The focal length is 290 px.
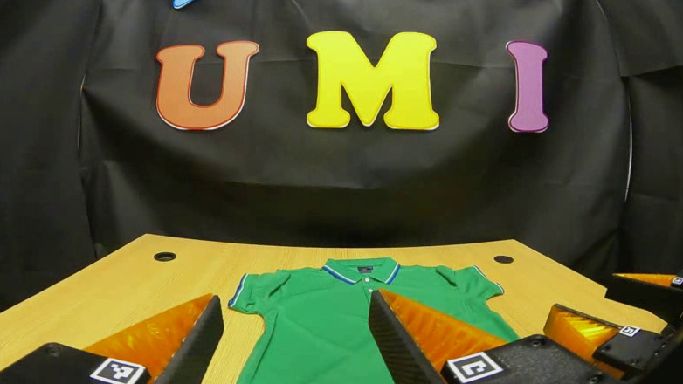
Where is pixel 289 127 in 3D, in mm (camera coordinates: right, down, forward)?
(-141, -200, 739)

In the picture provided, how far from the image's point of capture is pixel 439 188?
806 mm

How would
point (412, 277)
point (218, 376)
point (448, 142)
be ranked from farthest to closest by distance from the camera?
point (448, 142)
point (412, 277)
point (218, 376)

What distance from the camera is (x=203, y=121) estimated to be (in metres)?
0.710

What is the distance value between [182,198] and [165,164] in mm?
132

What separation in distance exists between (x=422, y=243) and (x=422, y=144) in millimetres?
338

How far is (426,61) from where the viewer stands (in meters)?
0.721

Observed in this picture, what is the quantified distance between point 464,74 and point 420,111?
0.214 metres

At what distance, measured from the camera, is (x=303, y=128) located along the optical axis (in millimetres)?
743

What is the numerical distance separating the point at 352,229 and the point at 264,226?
257mm

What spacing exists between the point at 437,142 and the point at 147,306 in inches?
32.81

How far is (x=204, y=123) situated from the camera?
2.335 ft

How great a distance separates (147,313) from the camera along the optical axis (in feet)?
1.171

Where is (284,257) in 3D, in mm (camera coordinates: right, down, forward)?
(-135, 185, 657)

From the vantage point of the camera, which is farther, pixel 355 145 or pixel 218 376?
pixel 355 145

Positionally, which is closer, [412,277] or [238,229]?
[412,277]

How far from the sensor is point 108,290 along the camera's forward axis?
0.384 metres

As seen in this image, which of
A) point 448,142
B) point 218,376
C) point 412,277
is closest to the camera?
point 218,376

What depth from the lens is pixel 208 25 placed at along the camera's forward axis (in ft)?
2.151

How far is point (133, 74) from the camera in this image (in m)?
0.633

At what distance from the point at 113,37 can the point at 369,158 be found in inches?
38.79

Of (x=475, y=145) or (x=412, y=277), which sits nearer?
(x=412, y=277)

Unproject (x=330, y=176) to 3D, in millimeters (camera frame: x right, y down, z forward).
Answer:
(-30, -48, 771)
